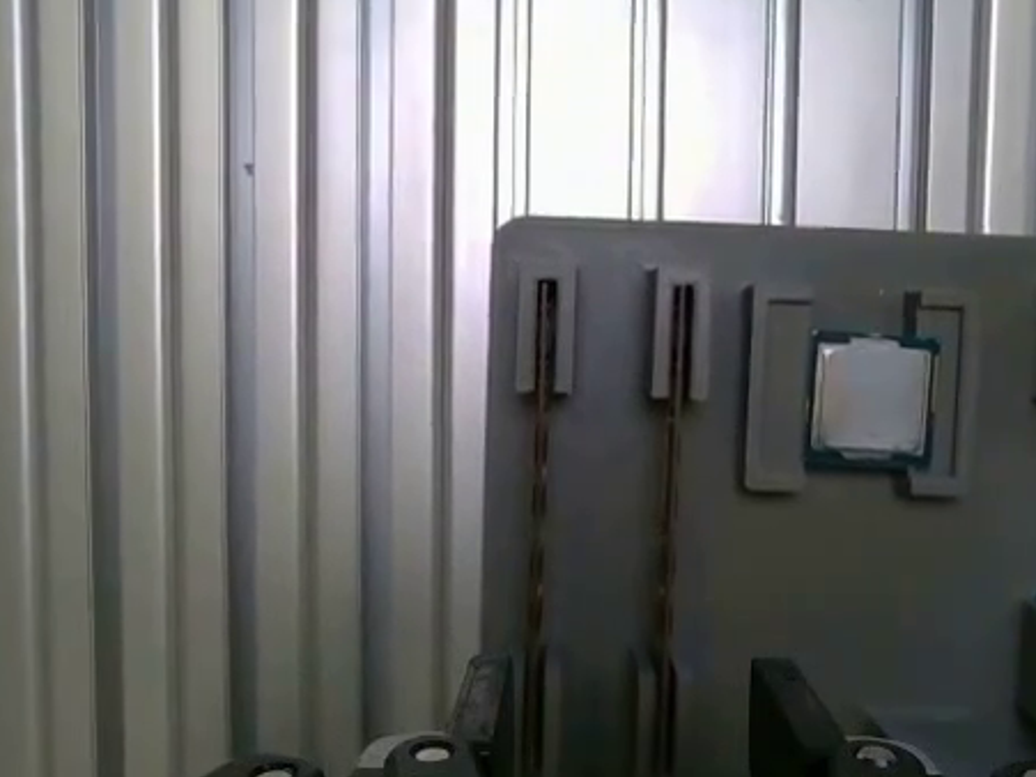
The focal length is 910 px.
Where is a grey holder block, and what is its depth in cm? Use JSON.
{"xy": [942, 316], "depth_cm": 25.1}
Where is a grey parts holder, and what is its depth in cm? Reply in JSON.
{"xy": [892, 580], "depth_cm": 26.4}
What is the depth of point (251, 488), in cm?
26.6
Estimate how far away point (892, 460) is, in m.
0.252
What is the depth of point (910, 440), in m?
0.250
